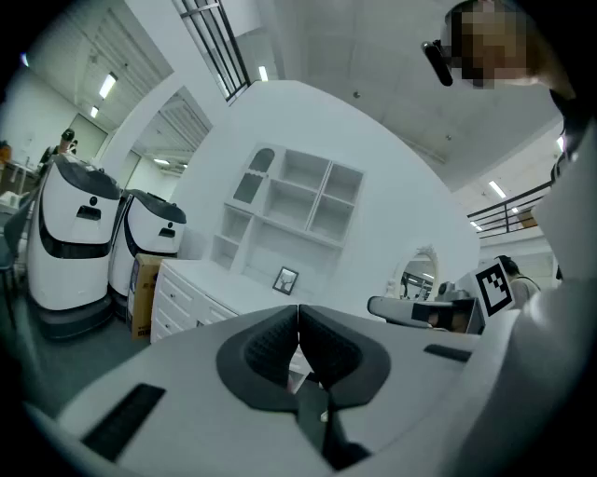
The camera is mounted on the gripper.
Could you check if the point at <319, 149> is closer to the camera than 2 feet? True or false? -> false
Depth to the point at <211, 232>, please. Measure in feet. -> 3.6 feet
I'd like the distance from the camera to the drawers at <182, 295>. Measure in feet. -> 2.1 feet
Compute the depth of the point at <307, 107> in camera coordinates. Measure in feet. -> 5.4 feet
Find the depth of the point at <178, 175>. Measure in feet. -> 13.7 feet
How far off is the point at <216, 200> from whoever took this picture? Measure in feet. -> 4.7 feet
